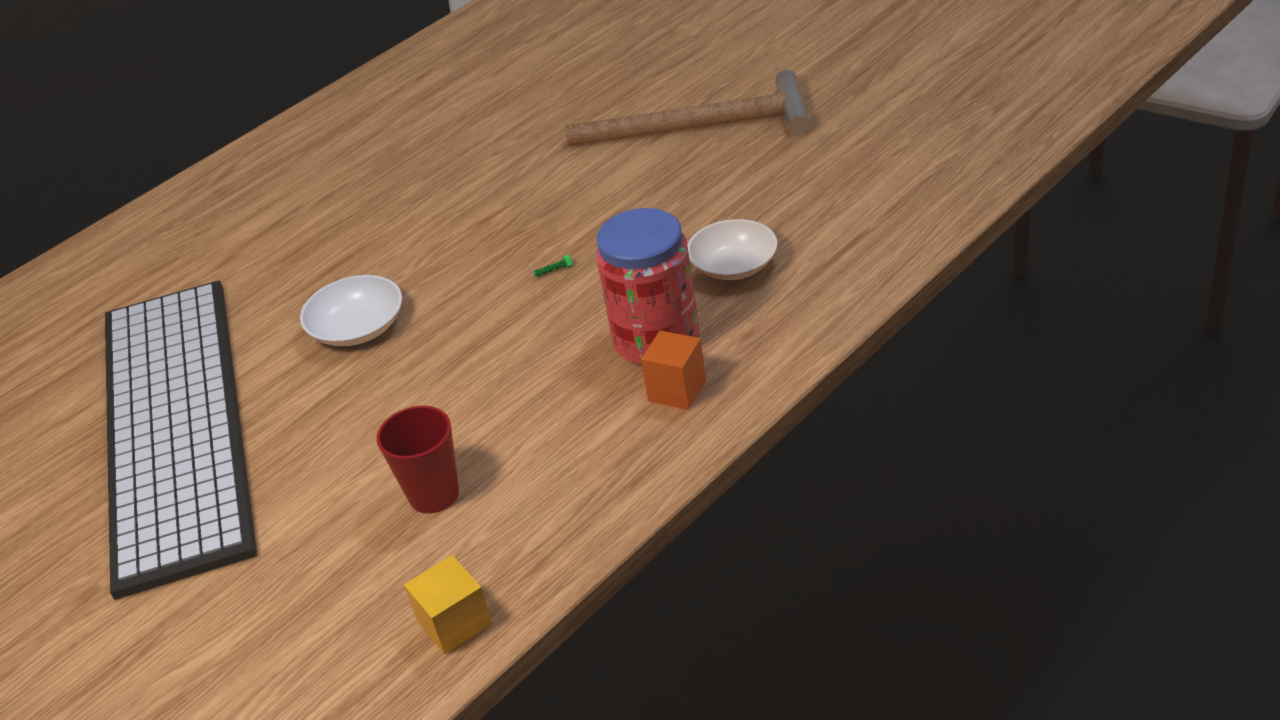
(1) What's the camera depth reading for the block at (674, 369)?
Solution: 137 centimetres
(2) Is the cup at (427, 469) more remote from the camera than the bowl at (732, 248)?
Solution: No
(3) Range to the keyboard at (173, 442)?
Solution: 144 centimetres
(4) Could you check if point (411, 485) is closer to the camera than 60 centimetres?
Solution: No
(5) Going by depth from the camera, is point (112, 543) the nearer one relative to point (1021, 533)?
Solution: Yes
